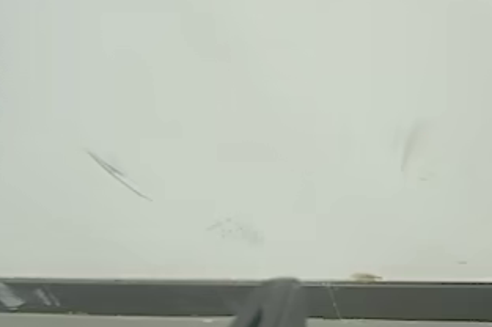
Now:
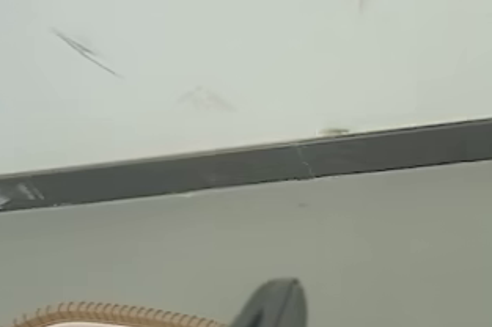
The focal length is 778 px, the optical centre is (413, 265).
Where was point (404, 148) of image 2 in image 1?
[435, 300]
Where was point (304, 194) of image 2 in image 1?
out of view
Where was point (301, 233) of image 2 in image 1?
out of view
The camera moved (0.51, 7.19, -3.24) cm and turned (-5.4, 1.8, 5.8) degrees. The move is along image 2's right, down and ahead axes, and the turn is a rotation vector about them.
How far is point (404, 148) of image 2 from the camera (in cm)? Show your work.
Same point in image 1: (435, 300)
Lens distortion: small
With the camera's turn undone = (435, 300) rotated by (5.4, -1.8, -5.8) degrees = (410, 226)
Shift in y = 226 - 148 = 78 px
Pixels from centre = 226 - 265 = -39 px
Depth = (focal length * move down - pixels from centre * move ahead) / shift = (778 * 7.19 - (-39) * (-3.24)) / 78 = (5593.82 - 126.36) / 78 = 5467.46 / 78 = 70.1 cm
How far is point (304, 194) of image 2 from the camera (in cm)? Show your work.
Same point in image 1: out of view, so can't triangulate
Depth: about 73.3 cm
